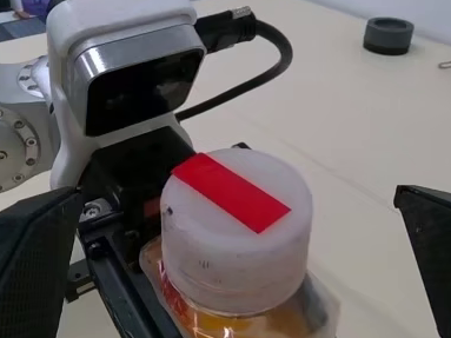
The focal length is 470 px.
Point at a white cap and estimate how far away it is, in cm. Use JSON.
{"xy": [231, 269], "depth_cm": 11.4}
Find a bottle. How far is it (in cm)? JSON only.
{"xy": [254, 318], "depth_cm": 12.6}
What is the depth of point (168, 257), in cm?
12.9
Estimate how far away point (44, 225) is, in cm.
8.0
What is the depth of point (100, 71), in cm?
13.5
